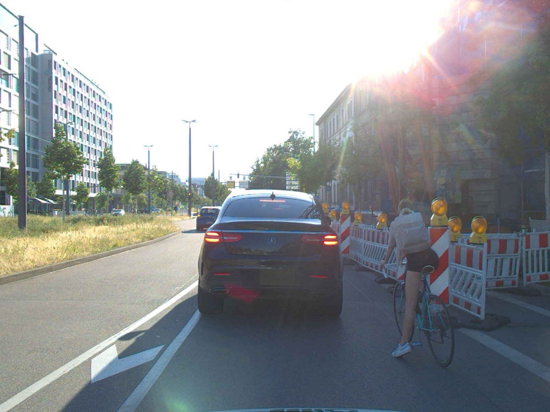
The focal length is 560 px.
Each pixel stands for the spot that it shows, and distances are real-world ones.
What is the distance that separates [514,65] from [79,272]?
10.5 meters

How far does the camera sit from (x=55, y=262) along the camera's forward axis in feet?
42.4

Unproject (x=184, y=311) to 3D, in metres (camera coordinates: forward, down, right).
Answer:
(8.01, 1.45, -1.30)

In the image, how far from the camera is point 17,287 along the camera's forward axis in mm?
10166

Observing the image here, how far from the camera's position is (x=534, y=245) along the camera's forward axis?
33.8 ft

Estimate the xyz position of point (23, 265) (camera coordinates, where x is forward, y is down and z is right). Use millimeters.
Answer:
(11944, 1204, -5369)

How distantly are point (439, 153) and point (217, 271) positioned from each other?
11.8m

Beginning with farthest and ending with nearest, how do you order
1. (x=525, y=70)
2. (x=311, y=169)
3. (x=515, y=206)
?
1. (x=311, y=169)
2. (x=515, y=206)
3. (x=525, y=70)

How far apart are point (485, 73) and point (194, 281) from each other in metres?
7.76

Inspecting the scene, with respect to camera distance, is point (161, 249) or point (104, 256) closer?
point (104, 256)

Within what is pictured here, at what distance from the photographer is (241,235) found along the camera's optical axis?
271 inches

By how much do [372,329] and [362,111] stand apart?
42.0 m

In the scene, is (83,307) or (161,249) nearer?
(83,307)

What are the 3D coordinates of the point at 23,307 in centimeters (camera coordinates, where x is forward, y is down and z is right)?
(815, 141, -366)

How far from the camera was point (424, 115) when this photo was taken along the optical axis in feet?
49.0

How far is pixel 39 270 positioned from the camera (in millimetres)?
11664

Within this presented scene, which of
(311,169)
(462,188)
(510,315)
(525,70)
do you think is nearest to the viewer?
(510,315)

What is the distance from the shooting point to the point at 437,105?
17035 millimetres

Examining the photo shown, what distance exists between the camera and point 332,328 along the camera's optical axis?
714cm

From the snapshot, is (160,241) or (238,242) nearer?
(238,242)

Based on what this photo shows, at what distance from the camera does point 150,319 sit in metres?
7.44

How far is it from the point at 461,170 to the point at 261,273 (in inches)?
399

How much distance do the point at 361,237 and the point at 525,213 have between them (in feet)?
19.3
